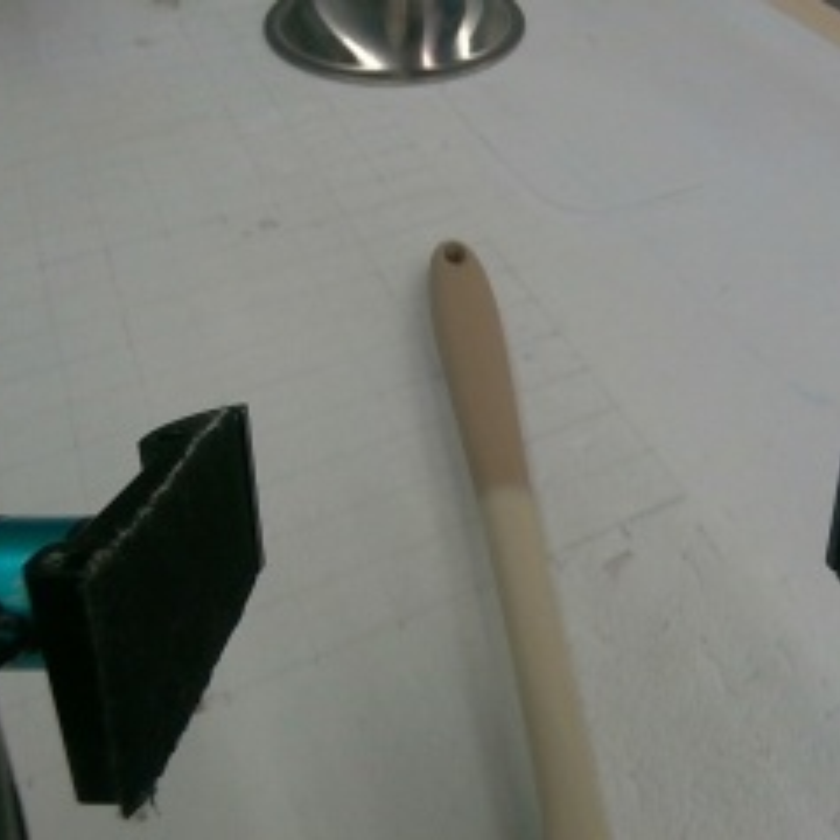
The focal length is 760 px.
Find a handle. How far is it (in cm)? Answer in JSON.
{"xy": [495, 421], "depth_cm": 23.9}
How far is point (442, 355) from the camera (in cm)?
26.3
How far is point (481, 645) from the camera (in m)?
0.202
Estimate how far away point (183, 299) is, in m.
0.284
